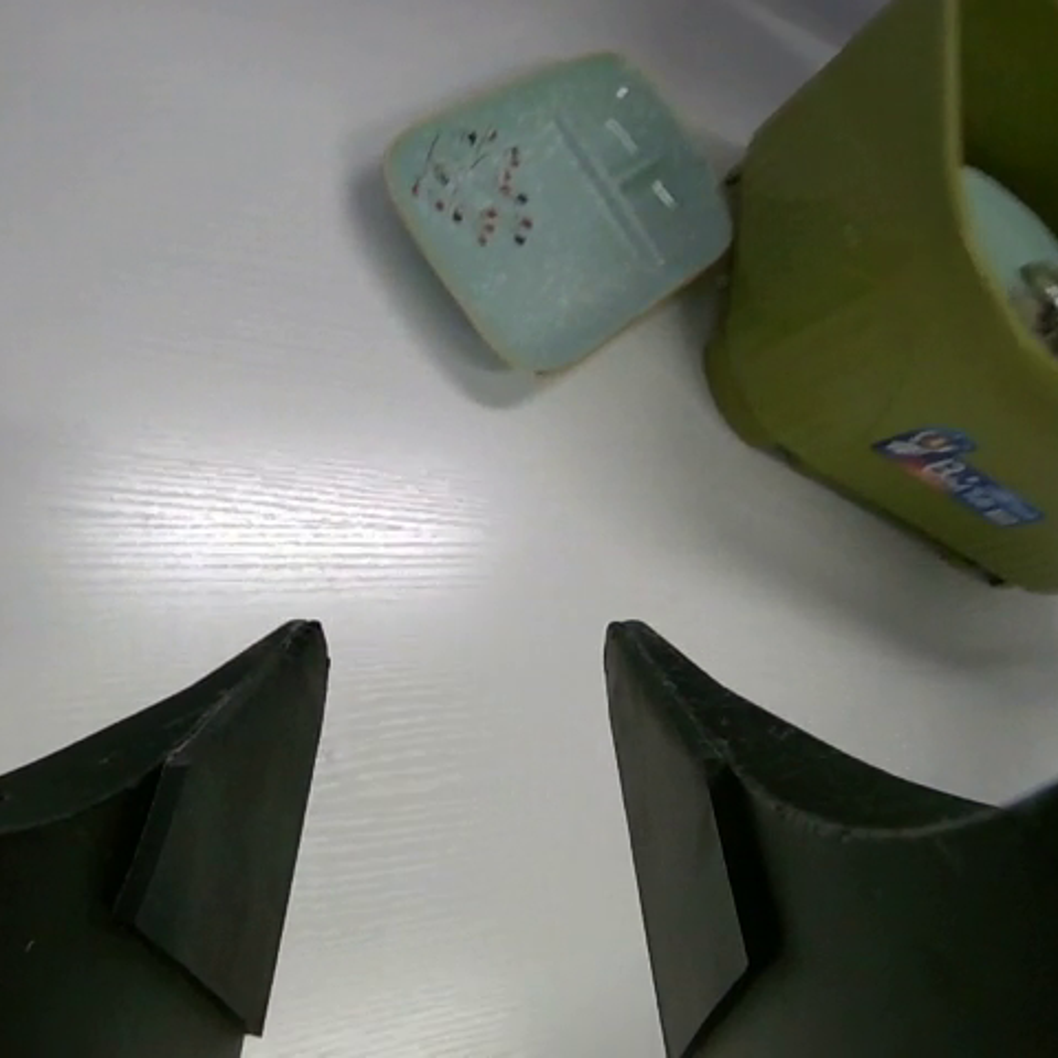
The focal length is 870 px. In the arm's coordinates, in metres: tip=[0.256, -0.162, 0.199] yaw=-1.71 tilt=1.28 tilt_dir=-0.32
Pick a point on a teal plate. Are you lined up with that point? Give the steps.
Teal plate: pixel (560, 199)
Spot straight below the gripper: (203, 740)
Gap right in the image ≈ 0.146 m
Gap up in the image ≈ 0.282 m
Image right, in the arm's axes = (cos(yaw), sin(yaw)) = (cos(-1.71), sin(-1.71)) = (-0.139, -0.990)
Image up, in the arm's axes = (-sin(yaw), cos(yaw)) = (0.990, -0.139)
Move = gap right × image right + gap up × image up = 0.146 × (-0.139, -0.990) + 0.282 × (0.990, -0.139) = (0.259, -0.184) m
New position = tip + move = (0.256, -0.162) + (0.259, -0.184) = (0.515, -0.346) m
Distance to move = √(0.259² + (-0.184)²) = 0.318 m
Lined up (within 0.02 m)? 0.318 ≥ 0.02, so no
